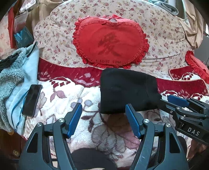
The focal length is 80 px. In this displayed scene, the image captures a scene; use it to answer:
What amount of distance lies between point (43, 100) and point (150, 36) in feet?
2.45

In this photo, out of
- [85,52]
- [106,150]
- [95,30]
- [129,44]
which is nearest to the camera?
[106,150]

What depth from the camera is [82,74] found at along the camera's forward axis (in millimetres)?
343

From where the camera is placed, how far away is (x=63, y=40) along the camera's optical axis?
1.501ft

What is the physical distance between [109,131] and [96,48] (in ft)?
1.20

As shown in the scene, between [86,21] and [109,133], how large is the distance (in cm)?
49.8

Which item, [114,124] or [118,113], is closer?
[114,124]

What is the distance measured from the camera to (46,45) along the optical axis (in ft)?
1.56

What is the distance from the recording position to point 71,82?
0.32 meters

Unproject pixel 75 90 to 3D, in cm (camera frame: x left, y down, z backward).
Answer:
(10.3, 1.7, -28.1)

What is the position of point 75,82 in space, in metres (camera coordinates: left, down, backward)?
(0.112, -0.011, -0.312)

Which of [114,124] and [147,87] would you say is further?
[147,87]

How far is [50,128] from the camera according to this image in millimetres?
64

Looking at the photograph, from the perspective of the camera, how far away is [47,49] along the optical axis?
0.46 metres

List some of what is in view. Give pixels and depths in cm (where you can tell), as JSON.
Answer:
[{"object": "fleecy floral blanket", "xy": [81, 99], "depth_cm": 26.0}, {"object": "red heart pillow", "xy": [111, 45], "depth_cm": 36.7}, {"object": "black phone", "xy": [32, 100]}, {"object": "light blue fleece garment", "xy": [14, 81]}, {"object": "black pants", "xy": [128, 90], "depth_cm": 23.4}]

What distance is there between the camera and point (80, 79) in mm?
314

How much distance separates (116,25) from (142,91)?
0.33 metres

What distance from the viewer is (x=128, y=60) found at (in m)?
0.42
